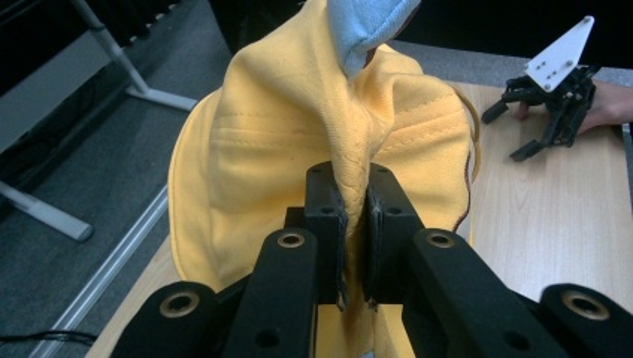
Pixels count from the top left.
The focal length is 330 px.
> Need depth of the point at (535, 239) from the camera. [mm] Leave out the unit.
415
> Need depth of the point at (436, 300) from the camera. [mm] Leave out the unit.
60
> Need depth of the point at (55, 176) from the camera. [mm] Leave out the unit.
1488
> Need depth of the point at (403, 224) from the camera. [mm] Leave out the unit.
80
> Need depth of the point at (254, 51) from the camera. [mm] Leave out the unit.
122
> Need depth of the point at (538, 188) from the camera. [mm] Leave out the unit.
455
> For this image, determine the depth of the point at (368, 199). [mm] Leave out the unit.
91
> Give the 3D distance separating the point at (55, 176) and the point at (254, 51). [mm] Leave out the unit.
1808
